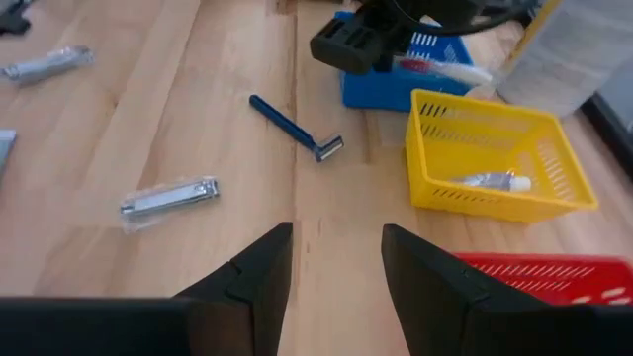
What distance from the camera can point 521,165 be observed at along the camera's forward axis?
0.340 meters

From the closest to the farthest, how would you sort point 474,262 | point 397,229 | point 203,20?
point 397,229
point 474,262
point 203,20

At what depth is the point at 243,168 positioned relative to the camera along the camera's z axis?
303 mm

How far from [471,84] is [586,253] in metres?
0.198

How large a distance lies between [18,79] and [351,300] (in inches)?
15.07

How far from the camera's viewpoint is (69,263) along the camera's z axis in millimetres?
235

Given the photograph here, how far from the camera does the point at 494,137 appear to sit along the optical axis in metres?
0.347

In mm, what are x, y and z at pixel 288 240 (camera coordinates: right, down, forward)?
(-7, 17, 93)

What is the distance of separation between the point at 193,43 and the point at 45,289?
30.6cm

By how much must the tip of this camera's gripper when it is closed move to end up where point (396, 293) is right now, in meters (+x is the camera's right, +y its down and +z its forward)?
(0.013, 0.014, -0.017)

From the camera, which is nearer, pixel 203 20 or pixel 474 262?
pixel 474 262

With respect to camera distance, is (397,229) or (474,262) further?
(474,262)

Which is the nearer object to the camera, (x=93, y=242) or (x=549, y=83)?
(x=93, y=242)

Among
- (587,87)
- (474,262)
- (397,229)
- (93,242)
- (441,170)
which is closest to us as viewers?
(397,229)

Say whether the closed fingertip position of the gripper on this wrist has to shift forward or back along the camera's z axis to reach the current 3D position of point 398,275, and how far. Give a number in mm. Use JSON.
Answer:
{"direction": "back", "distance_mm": 19}

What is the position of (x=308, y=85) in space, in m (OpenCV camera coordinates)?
(-0.006, -0.113, 0.382)

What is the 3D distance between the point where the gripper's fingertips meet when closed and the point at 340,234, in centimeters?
17.2

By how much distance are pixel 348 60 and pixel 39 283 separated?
11.00 inches

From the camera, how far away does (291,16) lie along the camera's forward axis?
463 mm

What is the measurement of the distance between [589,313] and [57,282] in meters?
0.293

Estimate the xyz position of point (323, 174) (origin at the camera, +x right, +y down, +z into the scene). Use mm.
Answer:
(10, -6, 312)

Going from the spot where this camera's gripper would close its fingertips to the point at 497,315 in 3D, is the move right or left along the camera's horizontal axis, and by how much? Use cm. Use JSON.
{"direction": "right", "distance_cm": 1.9}

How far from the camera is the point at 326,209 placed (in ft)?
0.956

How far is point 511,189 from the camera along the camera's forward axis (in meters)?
0.307

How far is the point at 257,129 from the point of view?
0.333 meters

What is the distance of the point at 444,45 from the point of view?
1.326ft

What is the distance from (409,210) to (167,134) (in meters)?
0.245
